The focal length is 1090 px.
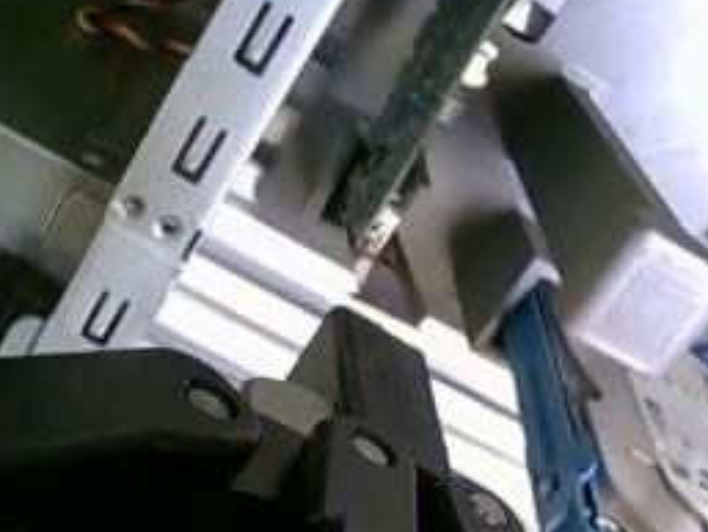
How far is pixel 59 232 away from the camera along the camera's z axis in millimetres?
210

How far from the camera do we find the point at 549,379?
1.007 ft

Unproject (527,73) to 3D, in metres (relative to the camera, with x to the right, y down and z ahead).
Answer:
(0.054, -0.059, 0.352)

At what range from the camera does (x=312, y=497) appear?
11.0 cm

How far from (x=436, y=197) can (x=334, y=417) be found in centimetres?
25.1

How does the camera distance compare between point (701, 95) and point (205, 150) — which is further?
point (701, 95)

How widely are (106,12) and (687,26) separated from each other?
0.176m

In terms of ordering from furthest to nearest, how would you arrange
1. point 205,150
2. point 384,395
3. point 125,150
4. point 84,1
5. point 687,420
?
point 687,420 > point 84,1 > point 125,150 > point 205,150 > point 384,395

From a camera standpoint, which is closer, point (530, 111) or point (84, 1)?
point (84, 1)

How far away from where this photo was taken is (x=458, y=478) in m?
0.126

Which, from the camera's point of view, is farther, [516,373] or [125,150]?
[516,373]

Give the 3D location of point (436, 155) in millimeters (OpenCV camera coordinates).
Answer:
(27, -35, 364)

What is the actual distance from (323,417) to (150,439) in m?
0.034

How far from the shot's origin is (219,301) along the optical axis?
391mm

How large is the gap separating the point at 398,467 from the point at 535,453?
6.96 inches

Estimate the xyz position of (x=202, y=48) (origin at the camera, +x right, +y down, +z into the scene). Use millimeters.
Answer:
(-25, -35, 182)

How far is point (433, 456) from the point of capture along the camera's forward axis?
0.131 meters

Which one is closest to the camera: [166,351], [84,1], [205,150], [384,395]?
[166,351]

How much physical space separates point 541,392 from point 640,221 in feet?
0.284

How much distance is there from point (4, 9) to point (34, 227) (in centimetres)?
7.0

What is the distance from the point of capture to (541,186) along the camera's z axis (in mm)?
317

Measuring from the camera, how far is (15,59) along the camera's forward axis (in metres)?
0.233

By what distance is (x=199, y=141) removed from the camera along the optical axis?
0.188m
